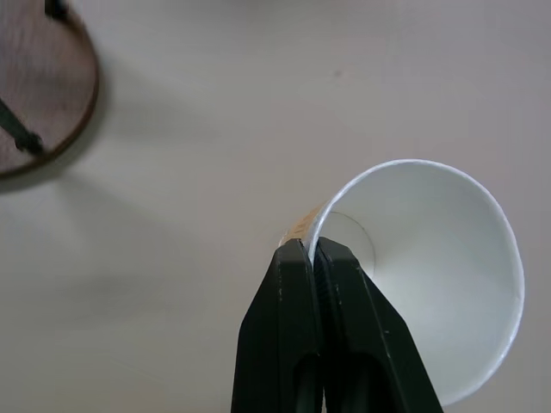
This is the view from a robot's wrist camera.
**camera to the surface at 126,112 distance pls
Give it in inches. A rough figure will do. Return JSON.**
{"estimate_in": 7}

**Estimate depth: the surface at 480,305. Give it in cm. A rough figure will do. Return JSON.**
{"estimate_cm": 10}

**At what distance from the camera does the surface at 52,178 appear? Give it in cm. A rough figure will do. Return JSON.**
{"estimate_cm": 16}

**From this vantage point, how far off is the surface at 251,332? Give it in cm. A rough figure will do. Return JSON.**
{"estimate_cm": 6}

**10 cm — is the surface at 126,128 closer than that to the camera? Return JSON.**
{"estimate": false}

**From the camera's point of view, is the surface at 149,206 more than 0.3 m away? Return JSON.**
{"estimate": false}

